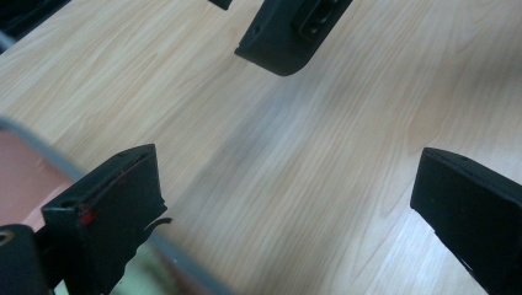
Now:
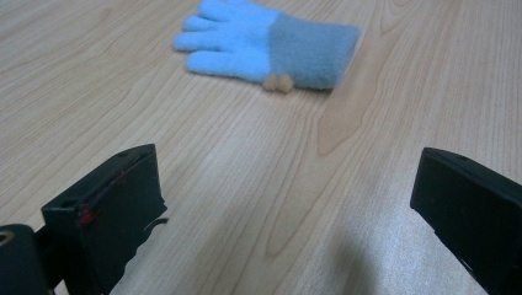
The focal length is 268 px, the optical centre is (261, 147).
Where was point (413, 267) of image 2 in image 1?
hidden
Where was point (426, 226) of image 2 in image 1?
hidden
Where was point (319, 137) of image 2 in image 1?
[409, 140]
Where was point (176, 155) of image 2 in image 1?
[316, 150]
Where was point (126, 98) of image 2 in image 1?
[271, 108]
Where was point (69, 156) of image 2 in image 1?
[247, 149]
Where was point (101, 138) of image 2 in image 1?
[263, 137]
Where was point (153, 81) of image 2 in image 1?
[286, 94]
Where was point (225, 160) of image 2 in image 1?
[348, 154]
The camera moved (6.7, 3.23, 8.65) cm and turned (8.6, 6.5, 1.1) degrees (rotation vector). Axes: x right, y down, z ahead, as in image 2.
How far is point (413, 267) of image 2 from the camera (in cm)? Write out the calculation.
Match in image 1: hidden, so can't triangulate
Estimated depth ~ 11.0 cm
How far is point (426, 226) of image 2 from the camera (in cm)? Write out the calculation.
Match in image 1: hidden, so can't triangulate
Estimated depth ~ 12.0 cm
